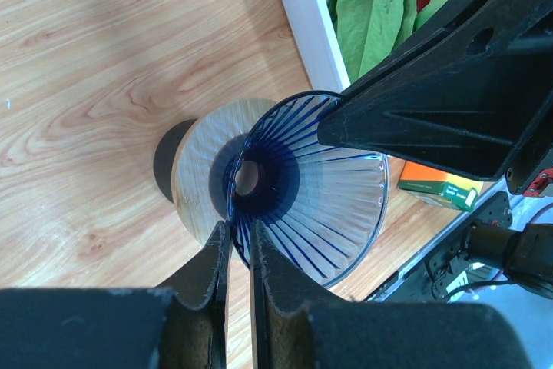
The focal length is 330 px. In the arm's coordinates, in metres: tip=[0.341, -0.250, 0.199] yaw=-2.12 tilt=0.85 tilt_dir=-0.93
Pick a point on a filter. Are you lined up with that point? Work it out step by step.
Filter: pixel (306, 186)
Where the gripper would land, going straight down: (209, 208)
Gap right in the picture ≈ 0.058 m
Gap up in the picture ≈ 0.012 m
Picture right, in the arm's axes = (cos(yaw), sin(yaw)) = (cos(-2.12), sin(-2.12)) = (-0.522, -0.853)
Picture up, in the arm's axes = (-sin(yaw), cos(yaw)) = (0.853, -0.522)
Move = gap right × picture right + gap up × picture up = 0.058 × (-0.522, -0.853) + 0.012 × (0.853, -0.522) = (-0.020, -0.056) m
Goal = tip + move = (0.341, -0.250) + (-0.020, -0.056) = (0.321, -0.306) m
Distance to move = √((-0.020)² + (-0.056)²) = 0.059 m
Lined up (within 0.02 m)? 0.059 ≥ 0.02, so no
